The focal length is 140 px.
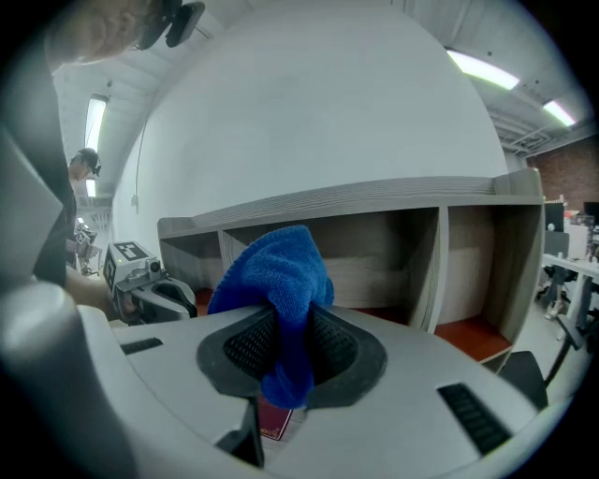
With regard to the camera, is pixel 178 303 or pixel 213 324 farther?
pixel 178 303

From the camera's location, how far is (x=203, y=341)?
0.152ft

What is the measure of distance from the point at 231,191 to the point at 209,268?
0.930 ft

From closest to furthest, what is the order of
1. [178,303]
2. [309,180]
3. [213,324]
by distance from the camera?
[213,324] < [178,303] < [309,180]

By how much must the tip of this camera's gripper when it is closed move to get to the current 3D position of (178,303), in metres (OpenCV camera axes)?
(-0.166, 0.043, 0.049)

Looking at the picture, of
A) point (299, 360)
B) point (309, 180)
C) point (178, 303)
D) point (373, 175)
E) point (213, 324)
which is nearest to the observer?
point (213, 324)

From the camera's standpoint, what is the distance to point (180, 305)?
0.15 metres

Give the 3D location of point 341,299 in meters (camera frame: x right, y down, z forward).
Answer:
(0.099, 0.148, 0.307)

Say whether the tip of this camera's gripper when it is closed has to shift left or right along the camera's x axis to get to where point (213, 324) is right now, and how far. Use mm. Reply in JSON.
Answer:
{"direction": "left", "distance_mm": 38}

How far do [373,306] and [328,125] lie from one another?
42.9 cm

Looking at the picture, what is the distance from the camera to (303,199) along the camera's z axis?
303 millimetres

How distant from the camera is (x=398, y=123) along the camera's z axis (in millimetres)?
222

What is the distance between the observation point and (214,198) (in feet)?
1.35

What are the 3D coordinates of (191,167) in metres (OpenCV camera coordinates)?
(-0.427, -0.275, 0.450)

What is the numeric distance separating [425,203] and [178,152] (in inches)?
34.35

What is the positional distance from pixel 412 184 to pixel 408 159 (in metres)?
0.06

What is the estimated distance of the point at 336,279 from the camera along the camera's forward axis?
30.7 centimetres

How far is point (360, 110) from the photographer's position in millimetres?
245

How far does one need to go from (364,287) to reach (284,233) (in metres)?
0.26

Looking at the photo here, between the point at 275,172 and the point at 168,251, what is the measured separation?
0.40 metres

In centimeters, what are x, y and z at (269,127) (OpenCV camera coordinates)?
(-8.0, -29.6, 32.3)

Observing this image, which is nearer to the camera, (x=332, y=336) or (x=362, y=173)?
(x=332, y=336)

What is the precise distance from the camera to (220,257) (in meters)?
0.42

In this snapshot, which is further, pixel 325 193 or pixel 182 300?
pixel 325 193

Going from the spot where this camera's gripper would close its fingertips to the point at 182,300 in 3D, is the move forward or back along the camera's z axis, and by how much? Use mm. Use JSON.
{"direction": "forward", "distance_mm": 59}

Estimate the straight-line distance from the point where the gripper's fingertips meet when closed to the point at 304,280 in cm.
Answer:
2.4

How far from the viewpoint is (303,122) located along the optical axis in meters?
0.29
